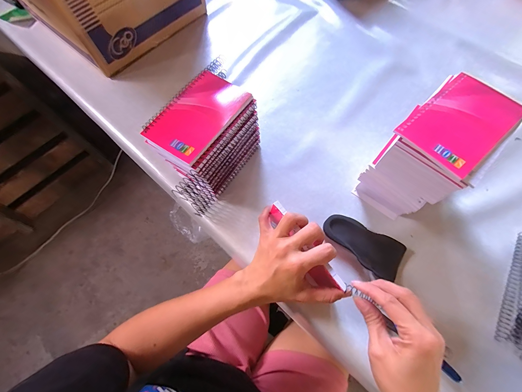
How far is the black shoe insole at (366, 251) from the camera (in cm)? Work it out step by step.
Endpoints: (322, 227), (400, 264)
Real size ≈ 12.8 cm
Size in the image = √((400 − 322)² + (264 − 227)²) = 86 px
Focal length ≈ 240 px
Depth = focal length × real size ÷ size in the image = 240 × 12.8 ÷ 86 = 35.7 cm
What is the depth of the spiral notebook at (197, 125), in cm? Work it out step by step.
Endpoints: (229, 82), (163, 154)
Real size ≈ 12.8 cm
Size in the image = √((229 − 163)² + (154 − 82)²) = 98 px
Depth = focal length × real size ÷ size in the image = 240 × 12.8 ÷ 98 = 31.3 cm
